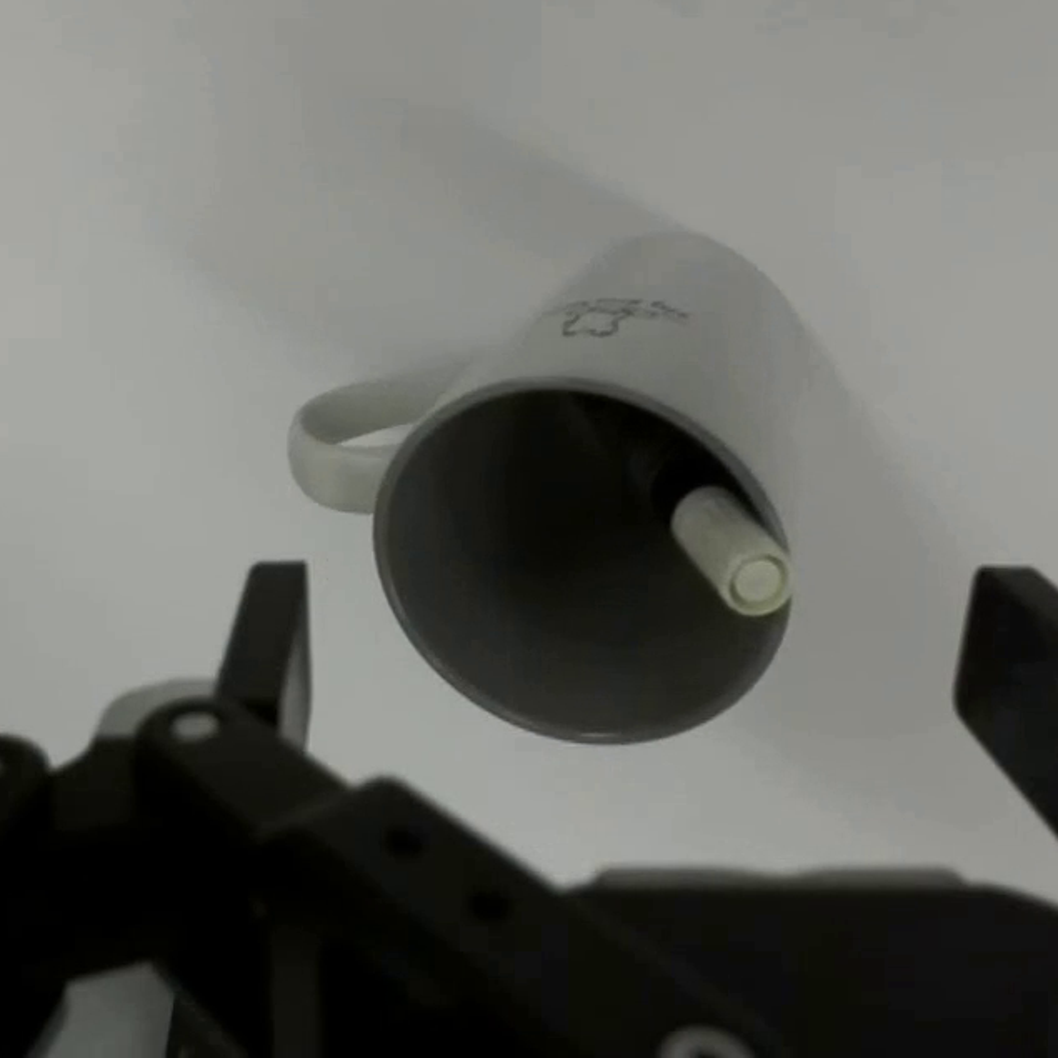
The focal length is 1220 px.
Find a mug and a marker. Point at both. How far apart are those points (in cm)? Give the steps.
Mug: at (730, 334), depth ≈ 27.1 cm
Marker: at (725, 542), depth ≈ 22.1 cm
Gap in the image plane ≈ 4.5 cm
Depth gap = 27.1 - 22.1 = 5.0 cm
Total distance = √(gap in the image plane² + depth gap²) = √(4.5² + 5.0²) = 6.7 cm
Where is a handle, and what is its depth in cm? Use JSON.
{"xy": [324, 464], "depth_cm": 28.5}
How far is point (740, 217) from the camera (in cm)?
33.0
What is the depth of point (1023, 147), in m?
0.299
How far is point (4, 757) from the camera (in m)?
0.109
